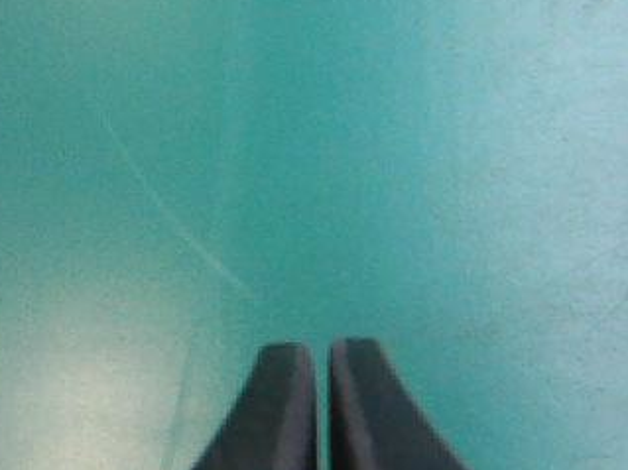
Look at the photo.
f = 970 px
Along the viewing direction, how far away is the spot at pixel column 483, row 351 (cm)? 31.2 centimetres
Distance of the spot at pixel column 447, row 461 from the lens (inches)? 3.5 inches
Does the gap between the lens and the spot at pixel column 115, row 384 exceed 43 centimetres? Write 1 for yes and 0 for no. 0
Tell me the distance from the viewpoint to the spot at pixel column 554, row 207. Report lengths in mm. 312 millimetres
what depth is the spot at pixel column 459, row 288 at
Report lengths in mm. 315 millimetres
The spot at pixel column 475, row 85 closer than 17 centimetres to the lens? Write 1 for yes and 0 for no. 0
